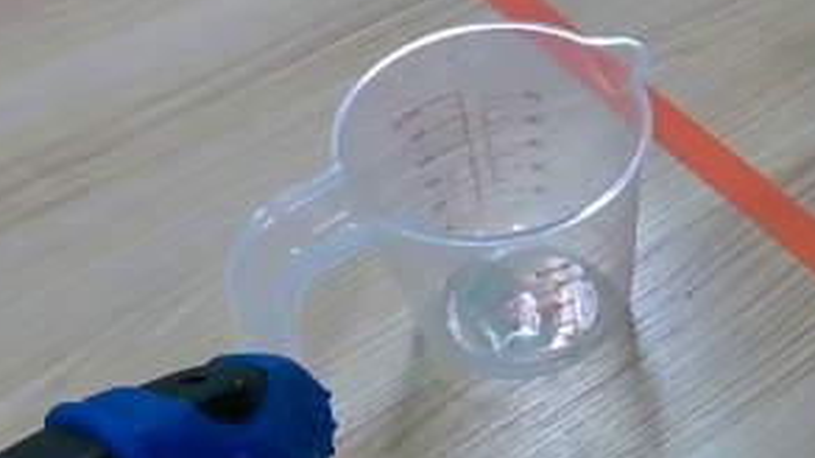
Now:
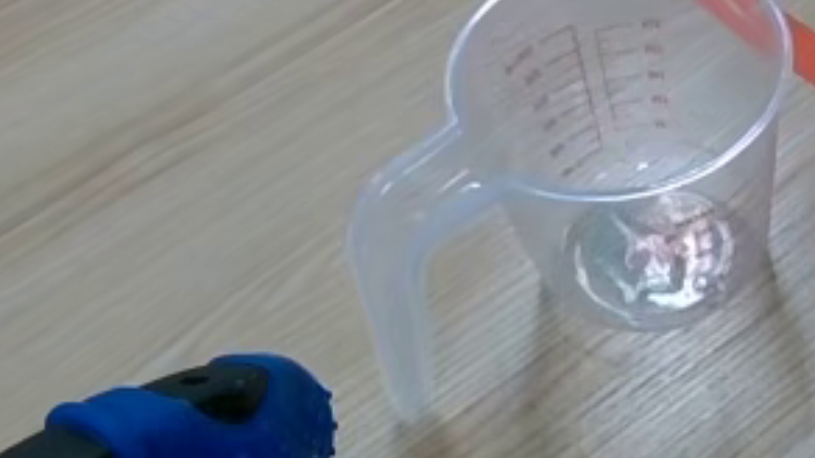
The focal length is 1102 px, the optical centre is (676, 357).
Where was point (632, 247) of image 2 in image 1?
[503, 301]
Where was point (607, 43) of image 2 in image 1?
[490, 110]
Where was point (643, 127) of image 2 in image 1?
[522, 192]
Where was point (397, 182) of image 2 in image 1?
[279, 218]
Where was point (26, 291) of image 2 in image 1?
out of view
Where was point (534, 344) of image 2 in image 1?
[404, 385]
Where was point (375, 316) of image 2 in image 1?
[249, 343]
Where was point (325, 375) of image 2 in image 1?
hidden
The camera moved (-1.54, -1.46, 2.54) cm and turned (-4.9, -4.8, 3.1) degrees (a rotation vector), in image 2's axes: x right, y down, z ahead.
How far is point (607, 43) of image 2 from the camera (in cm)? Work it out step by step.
Match in image 1: (490, 110)
Lens distortion: small
Without the rotation = (490, 110) rotated by (4.9, 4.8, -3.1) degrees = (565, 20)
Shift in x = 565 - 607 = -42 px
Pixels from centre = 565 - 676 = -111 px
Depth = (focal length * move right - pixels from centre * move ahead) / shift = (1102 * (-1.54) - (-111) * 2.54) / (-42) = (-1697.08 - (-281.94)) / (-42) = -1415.14 / (-42) = 33.7 cm
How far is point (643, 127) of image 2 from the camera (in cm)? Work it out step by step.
Match in image 1: (522, 192)
Lens distortion: small
Without the rotation = (522, 192) rotated by (4.9, 4.8, -3.1) degrees = (602, 102)
Shift in x = 602 - 643 = -41 px
Pixels from centre = 602 - 676 = -74 px
Depth = (focal length * move right - pixels from centre * move ahead) / shift = (1102 * (-1.54) - (-74) * 2.54) / (-41) = (-1697.08 - (-187.96)) / (-41) = -1509.12 / (-41) = 36.8 cm
